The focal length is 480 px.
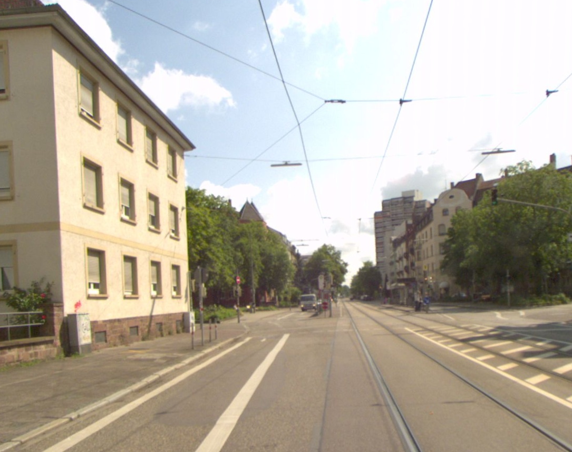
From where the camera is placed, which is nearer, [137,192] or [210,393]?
[210,393]

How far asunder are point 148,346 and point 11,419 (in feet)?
36.5

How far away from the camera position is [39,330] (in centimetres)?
1396

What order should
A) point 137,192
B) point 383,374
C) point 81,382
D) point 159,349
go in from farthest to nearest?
point 137,192 → point 159,349 → point 81,382 → point 383,374

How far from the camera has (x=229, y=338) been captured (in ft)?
73.1

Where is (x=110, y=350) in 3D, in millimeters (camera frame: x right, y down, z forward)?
(-6082, 4403, 16598)

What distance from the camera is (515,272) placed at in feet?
157

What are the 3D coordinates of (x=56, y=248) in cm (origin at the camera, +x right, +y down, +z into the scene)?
(-679, 75, 1474)

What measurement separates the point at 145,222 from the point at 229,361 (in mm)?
9572

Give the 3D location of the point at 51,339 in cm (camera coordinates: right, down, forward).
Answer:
(-675, 332, 1388)

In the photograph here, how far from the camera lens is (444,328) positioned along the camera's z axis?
69.2 feet

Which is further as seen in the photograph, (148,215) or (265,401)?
(148,215)

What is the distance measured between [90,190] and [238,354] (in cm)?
761

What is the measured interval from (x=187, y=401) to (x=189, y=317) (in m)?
17.3

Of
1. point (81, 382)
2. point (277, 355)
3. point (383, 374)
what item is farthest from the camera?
point (277, 355)

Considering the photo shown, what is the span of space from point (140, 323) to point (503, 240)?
3372cm

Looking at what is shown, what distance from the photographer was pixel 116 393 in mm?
9231

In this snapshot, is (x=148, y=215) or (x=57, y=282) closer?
(x=57, y=282)

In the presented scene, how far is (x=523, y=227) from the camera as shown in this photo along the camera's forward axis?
43024 mm

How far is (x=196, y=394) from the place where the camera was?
28.3 ft

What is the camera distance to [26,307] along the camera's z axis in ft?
45.3

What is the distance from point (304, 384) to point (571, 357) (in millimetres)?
6479

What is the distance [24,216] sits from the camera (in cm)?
1496
